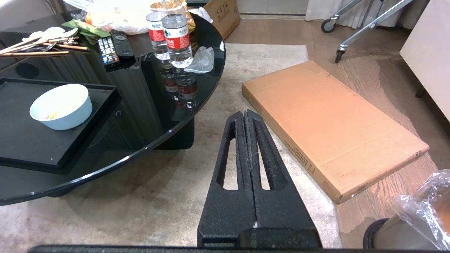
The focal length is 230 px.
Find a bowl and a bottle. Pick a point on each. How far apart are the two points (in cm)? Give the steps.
Bowl: pixel (61, 108), depth ≈ 53.2 cm
Bottle: pixel (174, 19), depth ≈ 57.3 cm
Offset in the image plane ≈ 34.1 cm
Depth offset = 57.3 − 53.2 = 4.1 cm
Total distance = √(offset in the image plane² + depth offset²) = √(34.1² + 4.1²) = 34.3 cm
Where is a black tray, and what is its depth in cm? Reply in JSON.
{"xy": [39, 148], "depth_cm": 46.5}
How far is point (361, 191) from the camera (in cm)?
84.6
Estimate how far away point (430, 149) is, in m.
0.997
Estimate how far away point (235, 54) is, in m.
1.535
